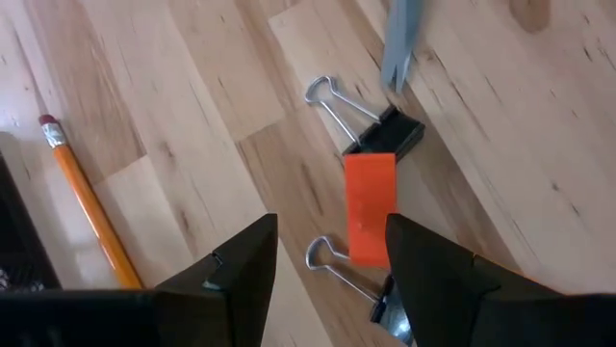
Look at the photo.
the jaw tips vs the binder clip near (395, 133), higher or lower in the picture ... lower
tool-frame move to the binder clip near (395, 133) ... 2.8 cm right / 2.6 cm up / 4.0 cm forward
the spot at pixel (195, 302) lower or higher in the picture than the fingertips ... lower
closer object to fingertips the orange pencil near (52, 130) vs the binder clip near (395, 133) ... the binder clip
